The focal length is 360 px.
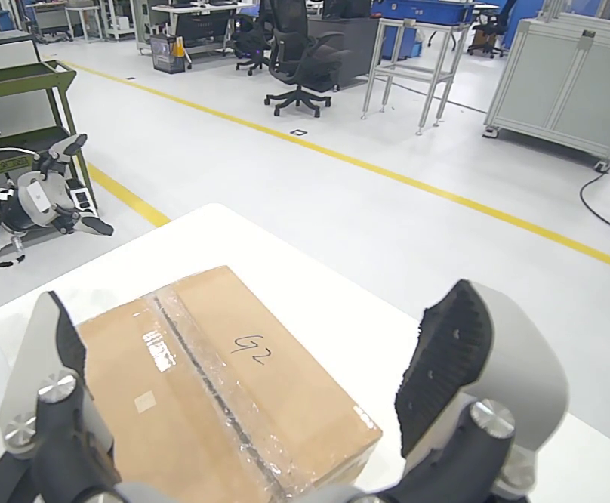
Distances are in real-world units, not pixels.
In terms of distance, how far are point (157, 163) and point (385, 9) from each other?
2.40m

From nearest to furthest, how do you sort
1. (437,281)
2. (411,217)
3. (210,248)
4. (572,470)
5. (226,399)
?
(226,399) → (572,470) → (210,248) → (437,281) → (411,217)

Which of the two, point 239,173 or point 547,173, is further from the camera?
point 547,173

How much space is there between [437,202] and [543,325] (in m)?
1.00

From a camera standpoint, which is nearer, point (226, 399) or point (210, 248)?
point (226, 399)

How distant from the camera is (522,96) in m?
3.13

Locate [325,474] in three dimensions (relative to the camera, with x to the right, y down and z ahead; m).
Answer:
(0.017, 0.206, 0.322)

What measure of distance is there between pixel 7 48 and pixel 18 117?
0.30 m

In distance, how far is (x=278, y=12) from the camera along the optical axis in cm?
330.5

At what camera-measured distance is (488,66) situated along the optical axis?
5.83 meters

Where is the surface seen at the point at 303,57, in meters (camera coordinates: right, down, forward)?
(-0.050, -1.743, 3.369)

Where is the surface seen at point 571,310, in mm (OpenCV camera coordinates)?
(1171, 262, 1720)

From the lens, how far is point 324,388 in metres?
0.39

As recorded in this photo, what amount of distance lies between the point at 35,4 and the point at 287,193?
5911 millimetres

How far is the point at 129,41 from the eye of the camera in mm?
5905

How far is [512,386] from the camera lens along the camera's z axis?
6.9 cm

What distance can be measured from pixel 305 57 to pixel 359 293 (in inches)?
125.97

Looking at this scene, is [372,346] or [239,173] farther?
[239,173]

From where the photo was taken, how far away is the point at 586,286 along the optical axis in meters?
1.86

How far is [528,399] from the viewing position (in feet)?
0.23

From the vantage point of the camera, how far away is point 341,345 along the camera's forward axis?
637mm

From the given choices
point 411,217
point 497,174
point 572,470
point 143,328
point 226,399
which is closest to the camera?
point 226,399

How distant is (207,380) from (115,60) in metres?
5.97
